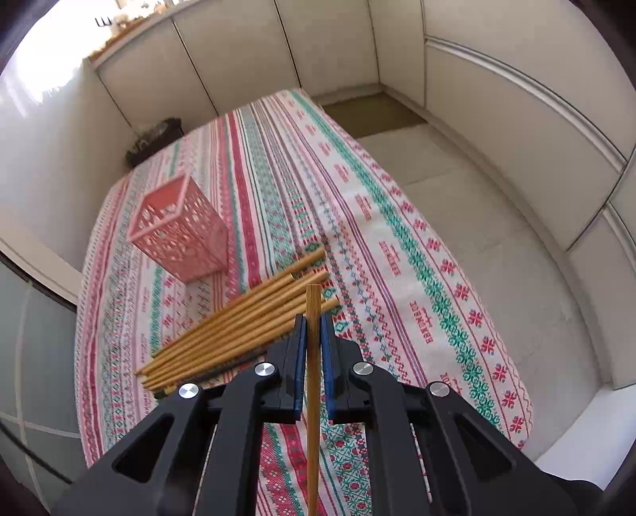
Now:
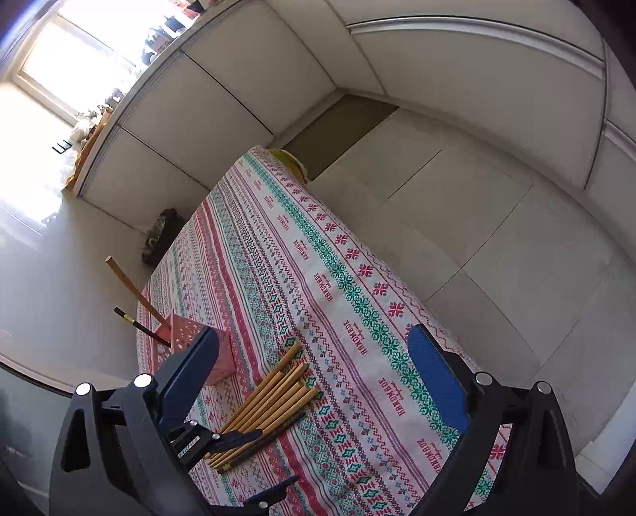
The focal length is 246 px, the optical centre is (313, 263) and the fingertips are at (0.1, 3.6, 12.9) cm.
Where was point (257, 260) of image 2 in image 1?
[284, 171]
